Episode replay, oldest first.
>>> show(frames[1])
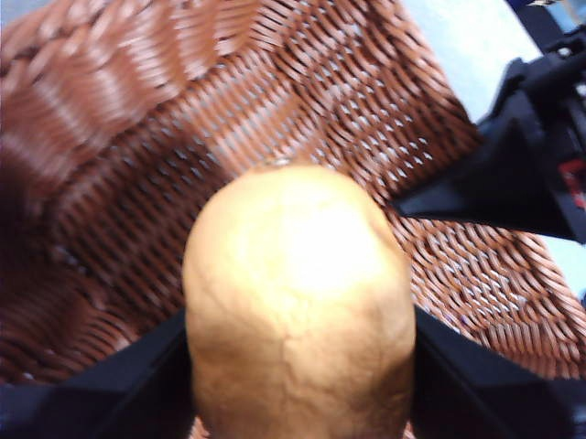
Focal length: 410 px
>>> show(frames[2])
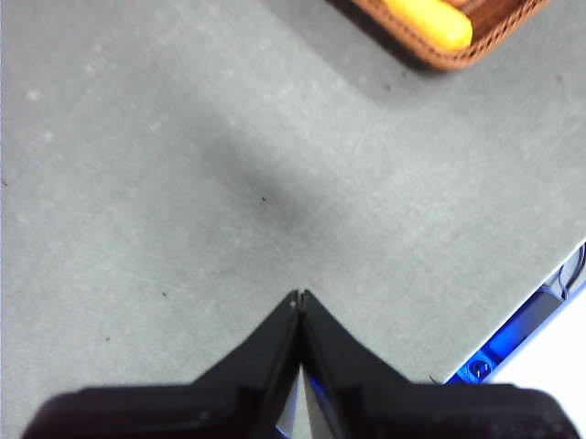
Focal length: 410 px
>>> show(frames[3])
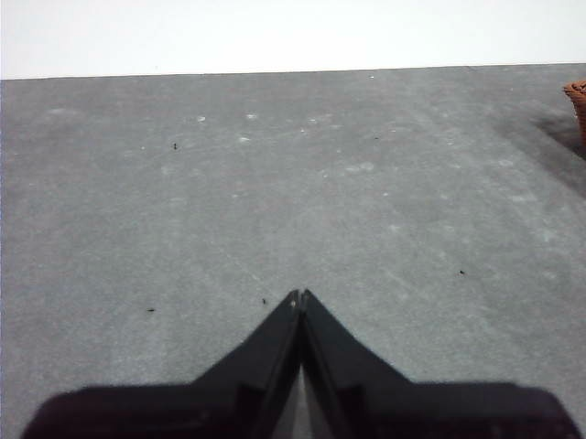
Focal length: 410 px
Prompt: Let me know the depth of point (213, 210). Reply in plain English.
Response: That's 36 cm.

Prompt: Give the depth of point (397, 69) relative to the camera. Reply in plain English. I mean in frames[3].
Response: About 73 cm.

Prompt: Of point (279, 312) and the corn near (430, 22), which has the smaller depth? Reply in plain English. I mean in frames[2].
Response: point (279, 312)

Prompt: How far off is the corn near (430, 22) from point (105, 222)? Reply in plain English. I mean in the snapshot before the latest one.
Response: 42 cm or so.

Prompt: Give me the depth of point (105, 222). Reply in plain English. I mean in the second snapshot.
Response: Depth: 48 cm.

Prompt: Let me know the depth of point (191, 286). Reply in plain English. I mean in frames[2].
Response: Maybe 44 cm.

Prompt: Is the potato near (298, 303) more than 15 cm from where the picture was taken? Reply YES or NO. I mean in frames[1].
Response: NO.

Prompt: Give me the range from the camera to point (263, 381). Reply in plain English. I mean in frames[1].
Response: Depth: 9 cm.

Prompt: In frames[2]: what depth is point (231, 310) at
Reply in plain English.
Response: Approximately 43 cm.

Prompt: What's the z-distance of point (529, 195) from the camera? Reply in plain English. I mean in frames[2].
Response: About 41 cm.

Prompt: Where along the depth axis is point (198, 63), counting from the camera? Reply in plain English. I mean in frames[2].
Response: The camera is 52 cm from point (198, 63).

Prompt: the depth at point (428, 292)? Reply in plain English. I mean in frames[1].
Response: 30 cm or so.

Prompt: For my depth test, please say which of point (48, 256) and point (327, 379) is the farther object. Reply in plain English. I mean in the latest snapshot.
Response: Point (48, 256), I'd say.

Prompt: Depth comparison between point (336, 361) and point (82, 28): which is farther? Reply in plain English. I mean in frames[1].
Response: That would be point (82, 28).

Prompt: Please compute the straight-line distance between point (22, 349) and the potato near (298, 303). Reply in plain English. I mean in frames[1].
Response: It's about 16 cm.

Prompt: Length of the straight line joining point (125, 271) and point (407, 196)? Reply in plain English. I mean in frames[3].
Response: Estimated: 25 cm.

